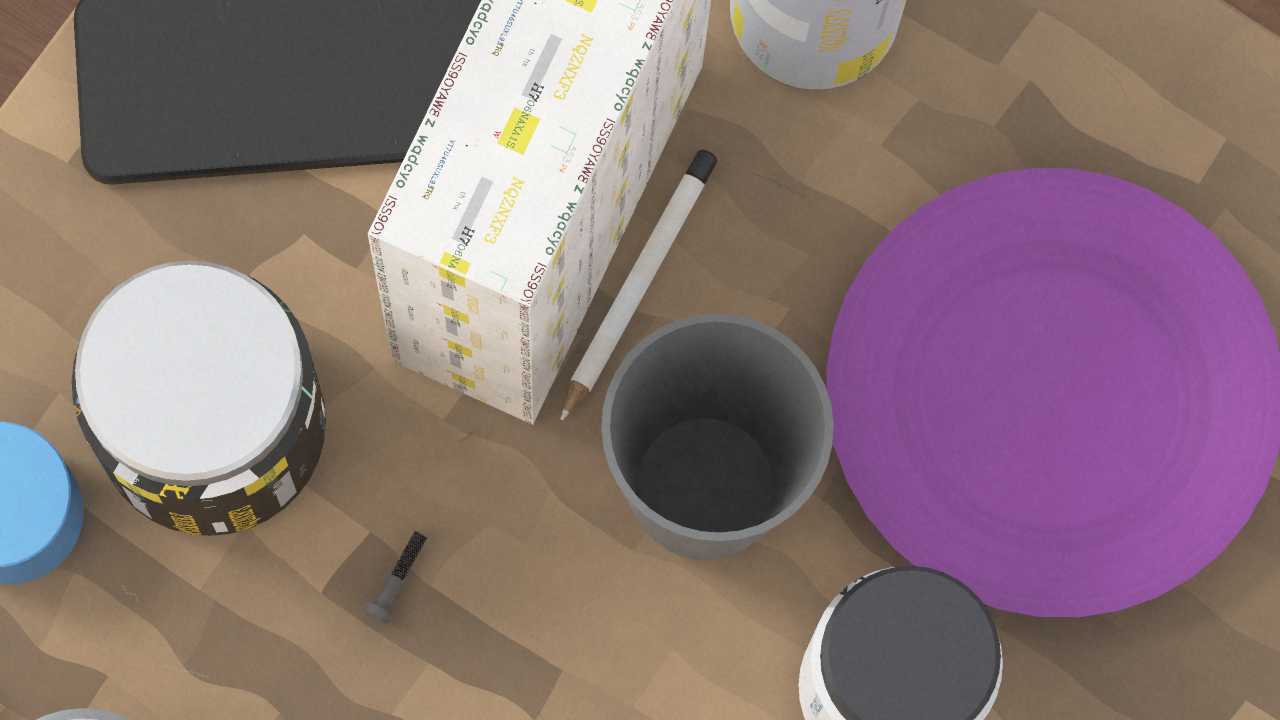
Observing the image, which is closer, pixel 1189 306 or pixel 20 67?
pixel 1189 306

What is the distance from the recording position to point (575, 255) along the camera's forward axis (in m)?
1.324

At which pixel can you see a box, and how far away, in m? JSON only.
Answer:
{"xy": [527, 186], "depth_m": 1.264}

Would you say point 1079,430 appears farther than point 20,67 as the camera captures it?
No

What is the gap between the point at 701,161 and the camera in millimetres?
1462

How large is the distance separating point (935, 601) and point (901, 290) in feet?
0.511

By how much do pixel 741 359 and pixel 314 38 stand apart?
0.736ft

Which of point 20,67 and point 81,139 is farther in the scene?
point 20,67

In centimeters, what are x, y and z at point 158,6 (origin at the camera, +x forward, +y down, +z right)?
(147.1, -13.6, -18.5)

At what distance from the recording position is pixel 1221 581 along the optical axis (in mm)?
1440

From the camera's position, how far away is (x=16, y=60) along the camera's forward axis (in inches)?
83.10

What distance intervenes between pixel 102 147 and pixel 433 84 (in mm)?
128

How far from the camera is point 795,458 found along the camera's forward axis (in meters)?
1.391

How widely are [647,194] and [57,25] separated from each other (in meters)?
0.735

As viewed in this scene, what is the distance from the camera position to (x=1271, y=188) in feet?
4.835

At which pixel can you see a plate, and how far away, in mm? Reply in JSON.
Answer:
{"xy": [1055, 391], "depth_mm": 1450}

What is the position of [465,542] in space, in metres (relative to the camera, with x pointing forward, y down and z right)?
(1.437, 0.069, -0.066)

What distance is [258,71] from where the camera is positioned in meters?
1.466

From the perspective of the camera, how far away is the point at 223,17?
147.0cm
